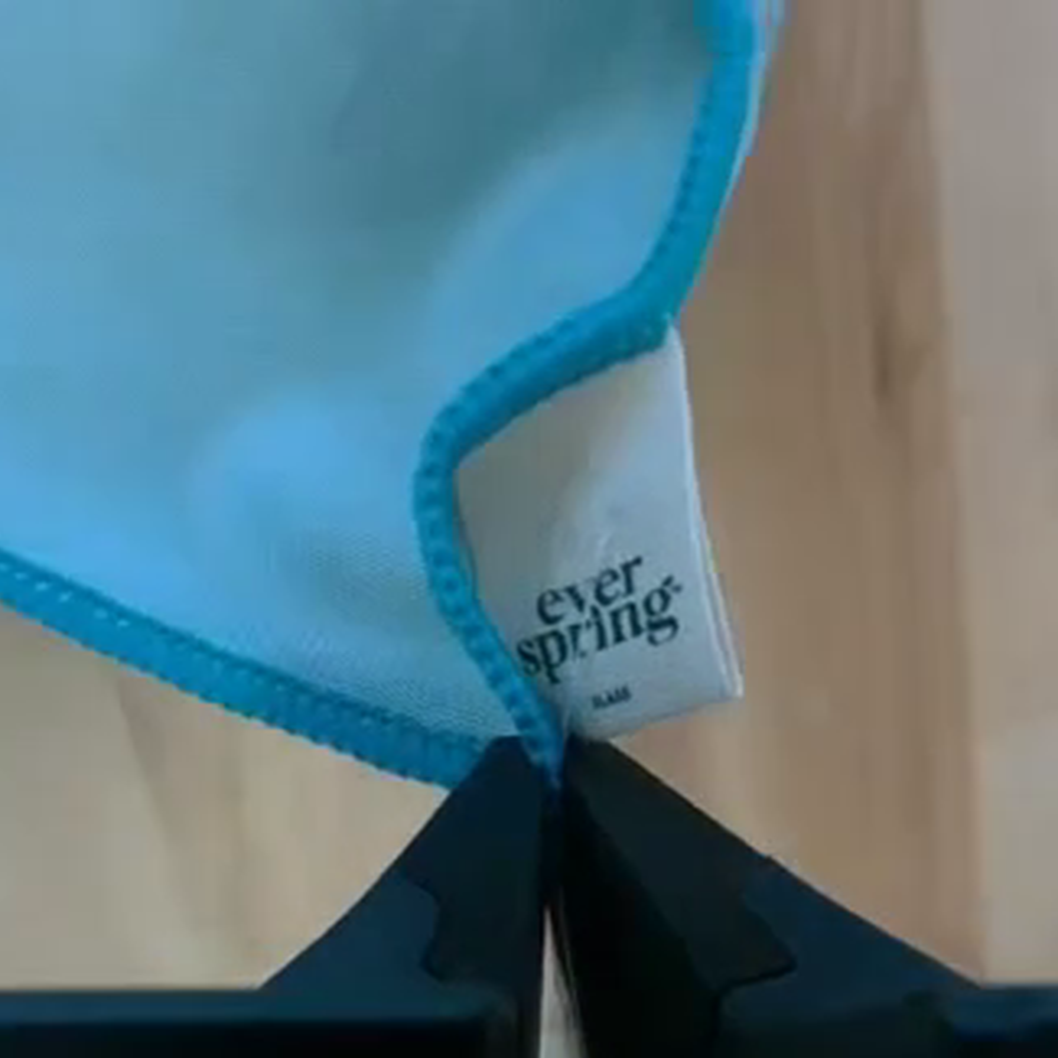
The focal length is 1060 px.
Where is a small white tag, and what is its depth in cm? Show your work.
Position in the image: (581, 486)
Edges: (565, 393), (626, 729)
Span in pixels = sqrt((626 - 565)**2 + (729 - 393)**2) = 341 px
Physical span ~ 3.7 cm
Distance from the camera = focal length * physical span / span in pixels = 1060 * 3.7 / 341 = 11.5 cm
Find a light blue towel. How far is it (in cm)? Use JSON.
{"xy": [89, 281], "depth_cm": 13.9}
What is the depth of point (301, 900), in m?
0.17
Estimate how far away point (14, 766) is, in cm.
15.3
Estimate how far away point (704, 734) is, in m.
0.17
